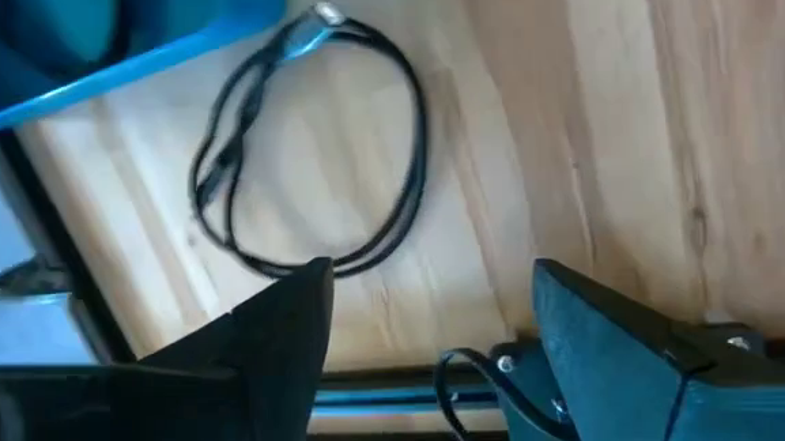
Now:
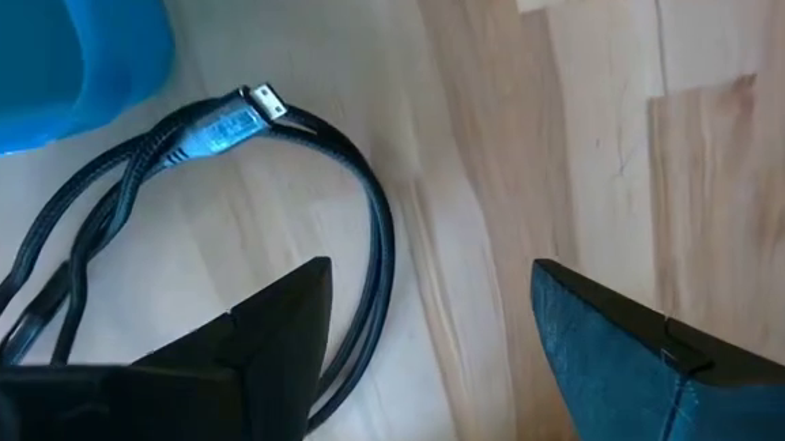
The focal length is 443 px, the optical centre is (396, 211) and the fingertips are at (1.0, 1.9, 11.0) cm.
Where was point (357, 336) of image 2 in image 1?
[397, 215]
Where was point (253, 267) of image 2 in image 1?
[340, 137]
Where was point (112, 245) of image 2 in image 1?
[255, 125]
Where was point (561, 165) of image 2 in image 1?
[568, 57]
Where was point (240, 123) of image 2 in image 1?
[316, 32]
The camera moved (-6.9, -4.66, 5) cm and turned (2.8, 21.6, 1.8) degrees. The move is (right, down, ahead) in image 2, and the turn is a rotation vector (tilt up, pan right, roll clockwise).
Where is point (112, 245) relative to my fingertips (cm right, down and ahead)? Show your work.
Match in image 1: (255, 125)
Lens distortion: small
Corrected for the turn = (255, 125) rotated by (-2.8, -21.6, -1.8) degrees = (33, 139)
Shift in y = 139 - 245 = -106 px
Pixels from centre = 139 - 211 = -72 px
Depth = (focal length * move down - pixels from centre * move ahead) / shift = (443 * (-4.66) - (-72) * 5) / (-106) = (-2064.38 - (-360)) / (-106) = -1704.38 / (-106) = 16.1 cm
Right of the camera ≈ -10.5 cm
Down from the camera ≈ 1.3 cm
Offset = (right, down, depth) - fingertips = (-10.5, 1.3, 16.1) - (1.0, 1.9, 11.0) = (-11.5, -0.6, 5.1) cm
Between the fingers? no
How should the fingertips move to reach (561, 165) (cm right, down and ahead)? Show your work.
Match in image 1: (568, 57)
Lens distortion: small
Corrected for the turn = (568, 57) rotated by (-2.8, -21.6, -1.8) degrees = (388, 88)
Shift in x = 388 - 561 = -173 px
Pixels from centre = 388 - 396 = -8 px
Depth = (focal length * move right - pixels from centre * move ahead) / shift = (443 * (-6.9) - (-8) * 5) / (-173) = (-3056.7 - (-40)) / (-173) = -3016.7 / (-173) = 17.4 cm
Right of the camera = (x - centre x) * depth / focal length = (561 - 396) * 17.4 / 443 = 6.5 cm
Down from the camera = (y - centre y) * depth / focal length = (165 - 211) * 17.4 / 443 = -1.8 cm
Offset = (right, down, depth) - fingertips = (6.5, -1.8, 17.4) - (1.0, 1.9, 11.0) = (5.5, -3.7, 6.4) cm
Between the fingers? no
